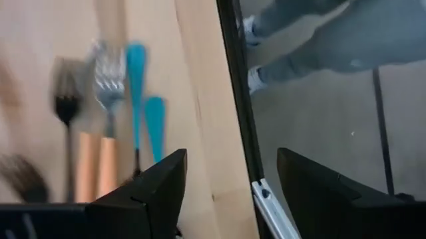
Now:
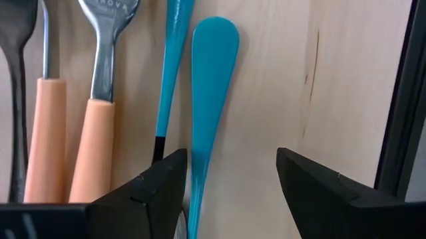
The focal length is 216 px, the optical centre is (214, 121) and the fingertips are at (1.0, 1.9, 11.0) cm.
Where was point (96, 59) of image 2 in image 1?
[105, 120]
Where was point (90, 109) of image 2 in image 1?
[103, 142]
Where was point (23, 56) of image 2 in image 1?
[71, 125]
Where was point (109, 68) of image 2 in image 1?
[110, 123]
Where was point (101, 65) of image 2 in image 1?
[107, 122]
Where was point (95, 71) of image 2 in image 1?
[105, 125]
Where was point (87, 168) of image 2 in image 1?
[105, 172]
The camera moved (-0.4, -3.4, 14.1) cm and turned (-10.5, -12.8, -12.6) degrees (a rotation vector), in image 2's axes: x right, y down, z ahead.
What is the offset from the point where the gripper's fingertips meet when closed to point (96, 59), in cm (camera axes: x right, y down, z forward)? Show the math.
Same point in image 1: (105, 120)
Lens distortion: small
Corrected for the turn = (105, 120) rotated by (10.5, 12.8, 12.6) degrees = (165, 64)
Shift in x = 165 - 96 = 69 px
Pixels from centre = 165 - 214 = -49 px
Depth = (focal length × move right - pixels from centre × move ahead) / shift = (216 × (-0.4) - (-49) × 14.1) / 69 = (-86.4 - (-690.9)) / 69 = 604.5 / 69 = 8.8 cm
Right of the camera = (x - centre x) × depth / focal length = (96 - 214) × 8.8 / 216 = -4.8 cm
Down from the camera = (y - centre y) × depth / focal length = (59 - 121) × 8.8 / 216 = -2.5 cm
Offset = (right, down, depth) - fingertips = (-4.8, -2.5, 8.8) - (1.0, 1.9, 11.0) = (-5.8, -4.4, -2.2) cm
If I closed now, would that point be between the fingertips? no
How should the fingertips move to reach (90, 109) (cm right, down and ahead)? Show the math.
Same point in image 1: (103, 142)
Lens distortion: small
Corrected for the turn = (103, 142) rotated by (10.5, 12.8, 12.6) degrees = (160, 84)
Shift in x = 160 - 90 = 70 px
Pixels from centre = 160 - 214 = -54 px
Depth = (focal length × move right - pixels from centre × move ahead) / shift = (216 × (-0.4) - (-54) × 14.1) / 70 = (-86.4 - (-761.4)) / 70 = 675 / 70 = 9.6 cm
Right of the camera = (x - centre x) × depth / focal length = (90 - 214) × 9.6 / 216 = -5.5 cm
Down from the camera = (y - centre y) × depth / focal length = (109 - 121) × 9.6 / 216 = -0.5 cm
Offset = (right, down, depth) - fingertips = (-5.5, -0.5, 9.6) - (1.0, 1.9, 11.0) = (-6.5, -2.4, -1.4) cm
If I closed now, would that point be between the fingertips? no
